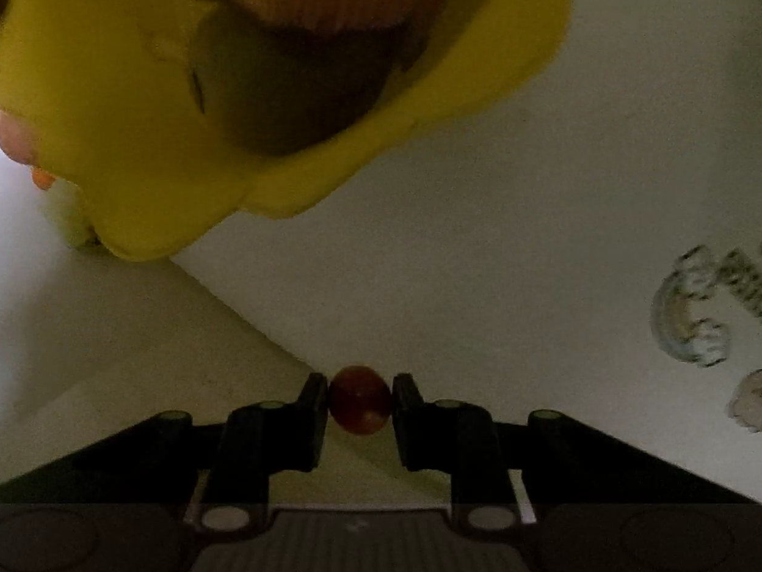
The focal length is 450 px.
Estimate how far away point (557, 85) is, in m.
0.145
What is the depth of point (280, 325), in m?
0.223
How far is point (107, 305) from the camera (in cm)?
21.9
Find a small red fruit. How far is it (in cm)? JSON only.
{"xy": [359, 398], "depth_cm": 13.5}
